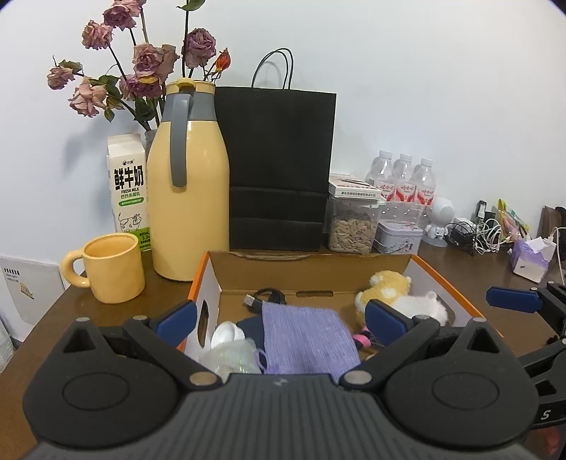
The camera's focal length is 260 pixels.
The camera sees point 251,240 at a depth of 0.542 m.
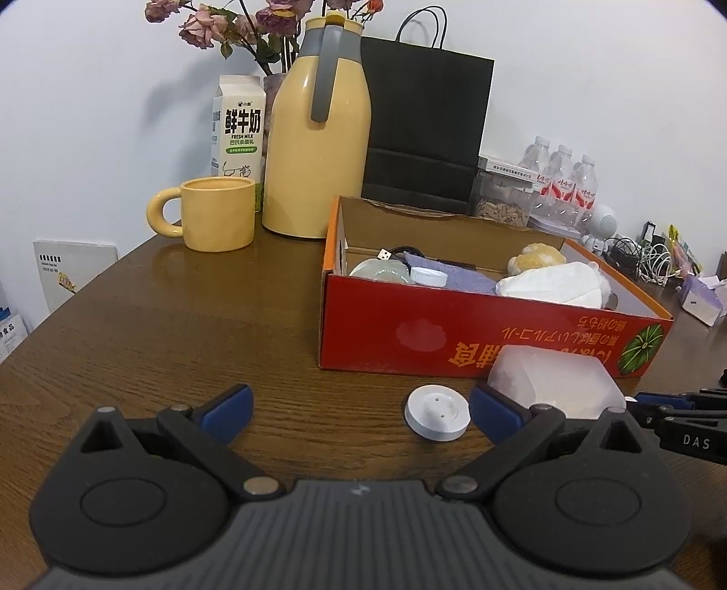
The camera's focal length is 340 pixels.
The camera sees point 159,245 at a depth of 0.371 m.
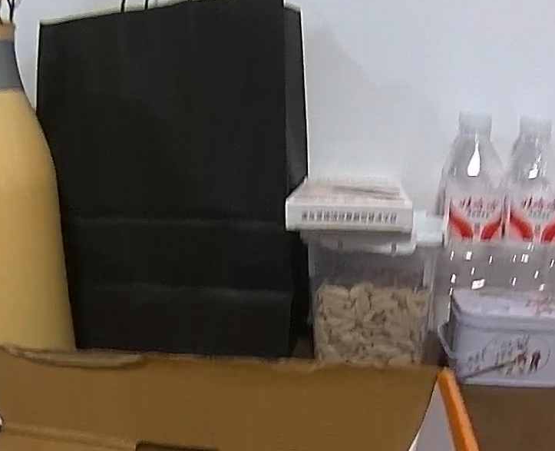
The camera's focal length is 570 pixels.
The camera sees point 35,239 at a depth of 0.427 m.
